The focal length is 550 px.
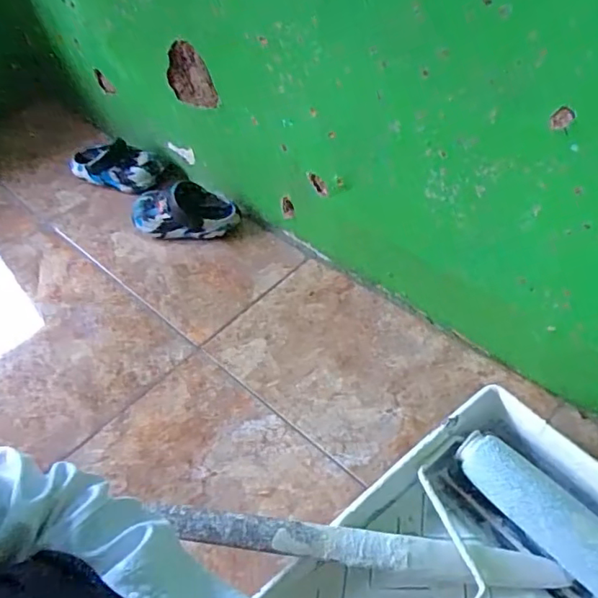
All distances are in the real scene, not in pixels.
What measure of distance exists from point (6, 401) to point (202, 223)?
369 millimetres

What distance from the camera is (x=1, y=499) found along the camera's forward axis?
0.326 meters

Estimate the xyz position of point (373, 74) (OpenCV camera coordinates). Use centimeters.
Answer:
(7.8, -23.5, 57.9)

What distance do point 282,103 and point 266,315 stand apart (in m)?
0.285

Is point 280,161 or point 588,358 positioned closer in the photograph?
point 588,358

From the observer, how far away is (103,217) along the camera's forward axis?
93.4 centimetres

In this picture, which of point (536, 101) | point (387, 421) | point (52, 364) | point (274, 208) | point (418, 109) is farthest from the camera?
point (274, 208)

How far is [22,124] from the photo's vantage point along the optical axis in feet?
3.734

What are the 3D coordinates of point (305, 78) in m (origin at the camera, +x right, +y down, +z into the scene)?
(0.008, -0.260, 0.651)

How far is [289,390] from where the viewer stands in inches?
27.55

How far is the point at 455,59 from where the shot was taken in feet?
1.650

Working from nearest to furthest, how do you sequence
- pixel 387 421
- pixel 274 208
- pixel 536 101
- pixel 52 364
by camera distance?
pixel 536 101
pixel 387 421
pixel 52 364
pixel 274 208

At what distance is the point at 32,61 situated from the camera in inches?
40.89

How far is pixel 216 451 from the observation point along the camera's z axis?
2.146 ft

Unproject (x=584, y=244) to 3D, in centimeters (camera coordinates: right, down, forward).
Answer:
(27.1, -5.2, 52.4)

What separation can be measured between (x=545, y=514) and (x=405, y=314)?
1.029ft

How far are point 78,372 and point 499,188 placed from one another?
0.569 m

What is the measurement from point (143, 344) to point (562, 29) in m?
0.600

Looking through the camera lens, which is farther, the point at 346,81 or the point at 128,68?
the point at 128,68

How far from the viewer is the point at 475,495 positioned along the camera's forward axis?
59.4 cm

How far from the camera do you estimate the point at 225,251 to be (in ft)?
2.847

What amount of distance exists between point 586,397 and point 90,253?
74.6 centimetres

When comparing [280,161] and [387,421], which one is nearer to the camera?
[387,421]
